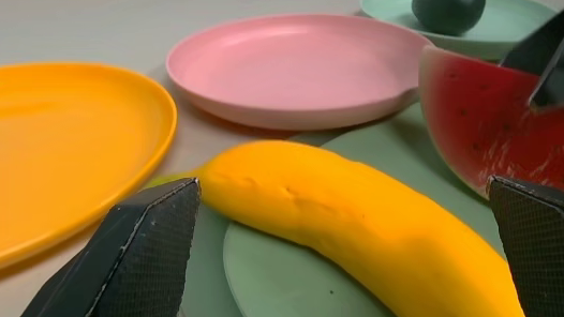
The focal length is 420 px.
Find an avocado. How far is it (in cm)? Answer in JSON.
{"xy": [448, 5], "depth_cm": 37.8}
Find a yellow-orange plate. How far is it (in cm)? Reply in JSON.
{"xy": [64, 137], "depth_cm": 25.4}
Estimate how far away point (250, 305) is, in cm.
15.3
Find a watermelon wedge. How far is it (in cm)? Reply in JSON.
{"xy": [548, 153], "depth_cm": 18.3}
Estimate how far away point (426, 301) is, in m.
0.128
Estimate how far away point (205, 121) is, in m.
0.269
